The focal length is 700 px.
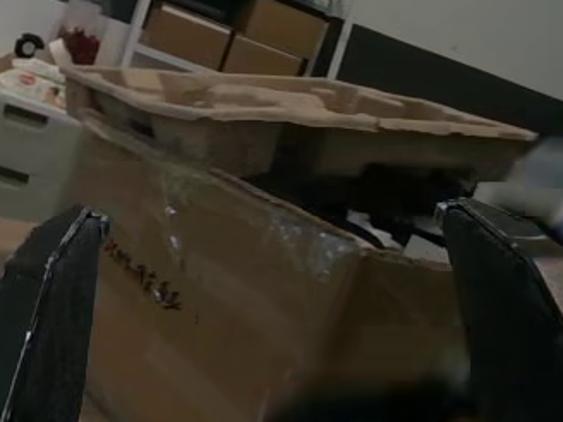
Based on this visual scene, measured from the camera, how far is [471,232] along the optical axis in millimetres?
102

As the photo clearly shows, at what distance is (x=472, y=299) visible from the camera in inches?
4.03

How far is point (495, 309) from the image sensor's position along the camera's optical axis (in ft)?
0.311

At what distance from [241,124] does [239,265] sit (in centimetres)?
9.9

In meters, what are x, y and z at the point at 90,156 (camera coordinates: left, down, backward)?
(0.145, -0.041, -0.518)

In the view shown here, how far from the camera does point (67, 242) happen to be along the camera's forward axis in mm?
91

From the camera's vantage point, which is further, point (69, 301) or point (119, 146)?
point (119, 146)

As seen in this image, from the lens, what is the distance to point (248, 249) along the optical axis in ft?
1.333

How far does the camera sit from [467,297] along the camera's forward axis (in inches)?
4.12

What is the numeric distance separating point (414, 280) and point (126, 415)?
0.663ft

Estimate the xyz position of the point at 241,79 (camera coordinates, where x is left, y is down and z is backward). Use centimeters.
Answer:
(4.0, -13.4, -70.1)

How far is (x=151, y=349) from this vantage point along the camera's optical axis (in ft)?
1.462

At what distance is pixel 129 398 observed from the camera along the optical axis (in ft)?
1.484

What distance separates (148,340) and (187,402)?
0.167ft

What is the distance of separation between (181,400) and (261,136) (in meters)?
0.175

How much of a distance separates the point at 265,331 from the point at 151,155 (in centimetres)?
14.9

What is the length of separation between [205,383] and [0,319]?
1.142 ft

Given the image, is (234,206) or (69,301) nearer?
(69,301)

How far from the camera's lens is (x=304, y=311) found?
378 mm

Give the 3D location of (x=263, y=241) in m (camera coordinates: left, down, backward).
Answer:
(0.010, 0.016, -0.400)
